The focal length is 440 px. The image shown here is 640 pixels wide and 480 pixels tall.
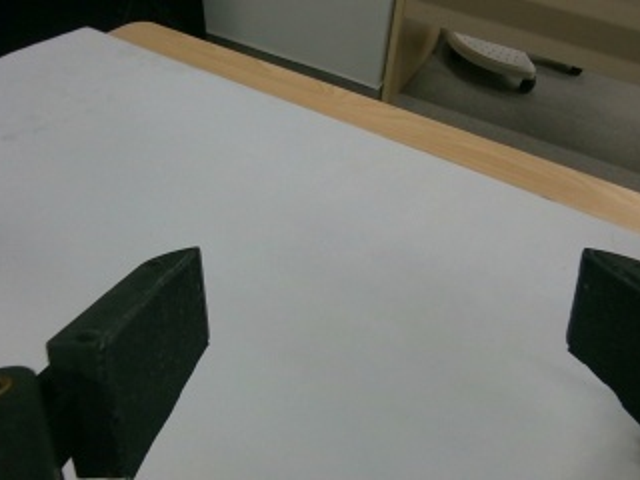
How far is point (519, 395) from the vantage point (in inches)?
9.54

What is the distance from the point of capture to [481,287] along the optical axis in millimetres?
292

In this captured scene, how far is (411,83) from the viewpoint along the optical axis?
169.8 cm

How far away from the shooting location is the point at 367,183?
359 mm

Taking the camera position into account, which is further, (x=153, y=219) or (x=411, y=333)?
(x=153, y=219)

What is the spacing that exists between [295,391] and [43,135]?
0.31 m

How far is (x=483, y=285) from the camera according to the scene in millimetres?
294

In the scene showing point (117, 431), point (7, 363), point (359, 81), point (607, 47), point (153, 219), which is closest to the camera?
point (117, 431)

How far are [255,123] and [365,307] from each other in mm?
218

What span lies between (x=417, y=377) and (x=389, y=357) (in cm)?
2.0

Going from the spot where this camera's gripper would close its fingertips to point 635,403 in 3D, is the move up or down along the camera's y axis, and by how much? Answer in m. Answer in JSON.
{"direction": "down", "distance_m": 0.024}

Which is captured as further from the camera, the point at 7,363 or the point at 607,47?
the point at 607,47

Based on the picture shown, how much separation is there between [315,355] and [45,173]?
0.26m

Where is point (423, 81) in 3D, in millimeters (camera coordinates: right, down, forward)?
(414, -636, 1710)

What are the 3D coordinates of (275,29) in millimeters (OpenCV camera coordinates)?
(-157, -750, 1551)

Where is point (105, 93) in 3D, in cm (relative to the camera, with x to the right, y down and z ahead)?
(-20.5, -14.1, 42.9)

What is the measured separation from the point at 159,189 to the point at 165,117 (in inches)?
3.86

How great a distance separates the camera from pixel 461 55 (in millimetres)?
1864

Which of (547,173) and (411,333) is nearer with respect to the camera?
(411,333)

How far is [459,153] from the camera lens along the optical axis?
0.42 meters

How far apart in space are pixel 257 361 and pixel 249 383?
0.01 m

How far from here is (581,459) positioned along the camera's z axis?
0.721 feet

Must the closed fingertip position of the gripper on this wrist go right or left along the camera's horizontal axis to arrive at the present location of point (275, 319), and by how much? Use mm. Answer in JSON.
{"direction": "left", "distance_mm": 44}

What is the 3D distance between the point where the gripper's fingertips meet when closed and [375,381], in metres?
0.15

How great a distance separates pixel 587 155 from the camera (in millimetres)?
1431

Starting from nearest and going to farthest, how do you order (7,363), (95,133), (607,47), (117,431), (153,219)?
(117,431), (7,363), (153,219), (95,133), (607,47)

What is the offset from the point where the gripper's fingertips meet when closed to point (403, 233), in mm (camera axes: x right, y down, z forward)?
(46, -12, 212)
